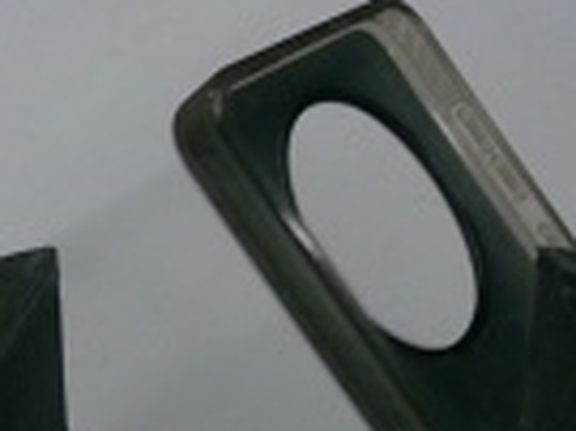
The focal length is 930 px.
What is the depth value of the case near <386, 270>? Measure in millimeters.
roughly 328mm
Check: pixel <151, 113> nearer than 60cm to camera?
yes
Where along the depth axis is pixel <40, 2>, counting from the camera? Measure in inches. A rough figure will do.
roughly 16in
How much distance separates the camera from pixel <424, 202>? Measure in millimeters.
roughly 352mm
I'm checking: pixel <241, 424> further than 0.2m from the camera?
yes
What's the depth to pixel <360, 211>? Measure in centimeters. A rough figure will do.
roughly 34cm
